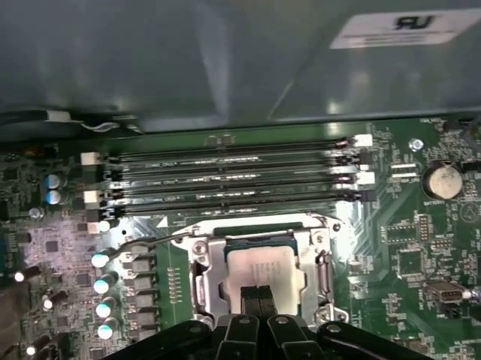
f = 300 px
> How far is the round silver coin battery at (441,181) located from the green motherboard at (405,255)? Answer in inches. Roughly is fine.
2
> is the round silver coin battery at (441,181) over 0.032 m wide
no
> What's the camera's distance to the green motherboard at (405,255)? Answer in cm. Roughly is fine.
18
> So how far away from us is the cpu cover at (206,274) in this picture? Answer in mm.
168
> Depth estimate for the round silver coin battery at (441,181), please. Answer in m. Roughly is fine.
0.17
